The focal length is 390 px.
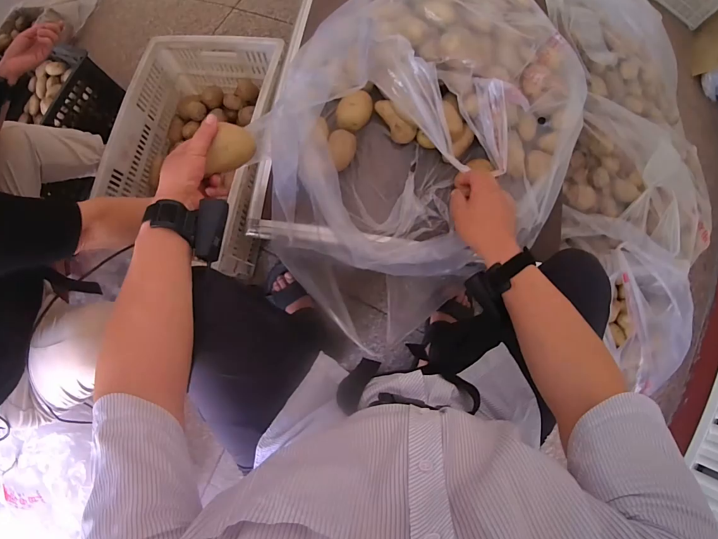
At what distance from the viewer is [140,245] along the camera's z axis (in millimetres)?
376

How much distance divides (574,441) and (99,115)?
4.108 feet

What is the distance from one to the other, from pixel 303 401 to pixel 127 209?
384 mm

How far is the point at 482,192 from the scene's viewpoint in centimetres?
51.2

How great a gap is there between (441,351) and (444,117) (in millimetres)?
436

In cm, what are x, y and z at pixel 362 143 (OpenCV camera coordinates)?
(0.7, -21.4, 63.9)

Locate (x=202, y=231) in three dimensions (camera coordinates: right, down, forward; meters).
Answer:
(-0.177, -0.043, 0.414)

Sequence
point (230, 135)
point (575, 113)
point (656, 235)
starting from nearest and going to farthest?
point (230, 135)
point (575, 113)
point (656, 235)

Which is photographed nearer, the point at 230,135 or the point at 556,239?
the point at 230,135

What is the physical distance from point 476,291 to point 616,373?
0.727 ft

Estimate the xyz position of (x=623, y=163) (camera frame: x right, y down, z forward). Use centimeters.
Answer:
(64.5, -25.6, 75.8)

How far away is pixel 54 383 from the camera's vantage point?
44.2cm

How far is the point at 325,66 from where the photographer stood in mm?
580

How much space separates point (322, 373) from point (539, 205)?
0.43m

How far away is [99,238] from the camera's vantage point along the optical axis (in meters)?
0.49

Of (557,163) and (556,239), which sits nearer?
(557,163)

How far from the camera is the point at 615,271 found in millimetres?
754

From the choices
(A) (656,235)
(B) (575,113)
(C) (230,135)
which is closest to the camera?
(C) (230,135)

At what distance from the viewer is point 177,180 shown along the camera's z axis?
16.55 inches

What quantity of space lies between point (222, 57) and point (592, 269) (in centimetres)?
80.6

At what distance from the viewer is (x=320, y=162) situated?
1.895 feet

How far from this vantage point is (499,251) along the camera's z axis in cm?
46.6
